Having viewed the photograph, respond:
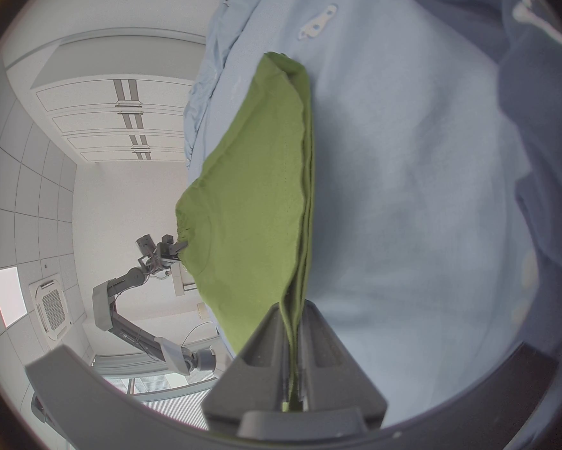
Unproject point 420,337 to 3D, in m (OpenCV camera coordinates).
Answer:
(0.073, 0.061, 0.060)

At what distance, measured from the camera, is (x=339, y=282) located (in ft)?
0.349

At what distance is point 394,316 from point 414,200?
2.52 inches

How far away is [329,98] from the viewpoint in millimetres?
96

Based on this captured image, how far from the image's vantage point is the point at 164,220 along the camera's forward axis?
256.7cm

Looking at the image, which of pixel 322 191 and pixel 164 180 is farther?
pixel 164 180

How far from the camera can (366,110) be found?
77mm

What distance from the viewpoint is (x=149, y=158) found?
1860mm

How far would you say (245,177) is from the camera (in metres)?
0.173

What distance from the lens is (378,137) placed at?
0.075m

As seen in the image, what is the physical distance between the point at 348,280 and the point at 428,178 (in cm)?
7.6

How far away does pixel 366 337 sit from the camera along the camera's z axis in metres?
0.089

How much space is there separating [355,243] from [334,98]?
99 mm

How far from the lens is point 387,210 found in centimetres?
7.6

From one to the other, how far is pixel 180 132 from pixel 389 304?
2.046m

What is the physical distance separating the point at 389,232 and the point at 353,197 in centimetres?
3.0

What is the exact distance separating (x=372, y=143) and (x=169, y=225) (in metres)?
3.307

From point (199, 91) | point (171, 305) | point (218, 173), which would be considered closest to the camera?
point (218, 173)

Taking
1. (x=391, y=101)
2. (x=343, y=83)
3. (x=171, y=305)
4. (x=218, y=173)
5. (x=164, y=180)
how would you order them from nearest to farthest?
(x=391, y=101)
(x=343, y=83)
(x=218, y=173)
(x=164, y=180)
(x=171, y=305)

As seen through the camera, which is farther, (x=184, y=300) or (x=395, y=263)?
(x=184, y=300)

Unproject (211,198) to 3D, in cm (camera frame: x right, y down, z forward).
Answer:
(-12.0, -4.5, 27.2)

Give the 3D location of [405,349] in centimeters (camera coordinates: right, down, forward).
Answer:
(7.0, 7.2, 6.6)

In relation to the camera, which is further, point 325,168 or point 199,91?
point 199,91
